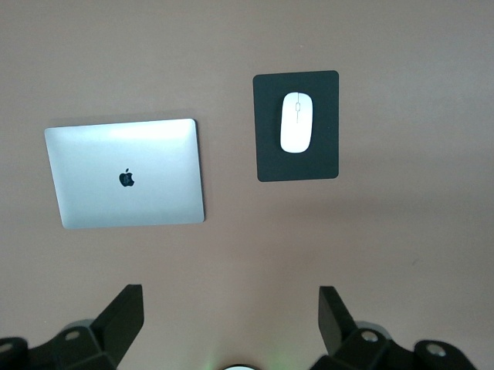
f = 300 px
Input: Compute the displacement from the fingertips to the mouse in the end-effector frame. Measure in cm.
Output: 9.8 to the right / 13.1 up / 41.8 forward
